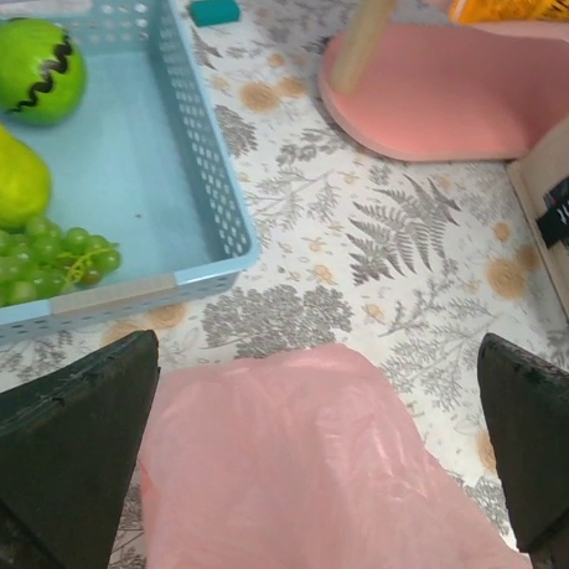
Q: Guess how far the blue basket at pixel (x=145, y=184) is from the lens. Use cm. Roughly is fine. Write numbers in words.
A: Forty-seven centimetres
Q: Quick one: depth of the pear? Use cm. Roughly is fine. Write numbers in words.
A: Thirty-seven centimetres
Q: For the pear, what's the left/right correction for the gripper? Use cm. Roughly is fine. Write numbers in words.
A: Left twenty-two centimetres
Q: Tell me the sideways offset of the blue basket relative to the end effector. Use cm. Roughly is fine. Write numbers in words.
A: Left fifteen centimetres
